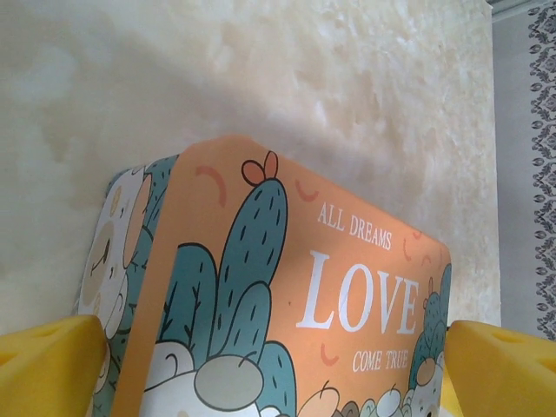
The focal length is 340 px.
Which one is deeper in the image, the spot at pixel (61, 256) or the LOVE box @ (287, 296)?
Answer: The spot at pixel (61, 256)
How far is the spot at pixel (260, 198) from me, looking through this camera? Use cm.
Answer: 9.5cm
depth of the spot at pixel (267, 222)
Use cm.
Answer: 9.7cm
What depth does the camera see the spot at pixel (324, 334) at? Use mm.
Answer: 114mm
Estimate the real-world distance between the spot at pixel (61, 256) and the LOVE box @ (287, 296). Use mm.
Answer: 86mm
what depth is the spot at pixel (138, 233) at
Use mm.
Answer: 99mm
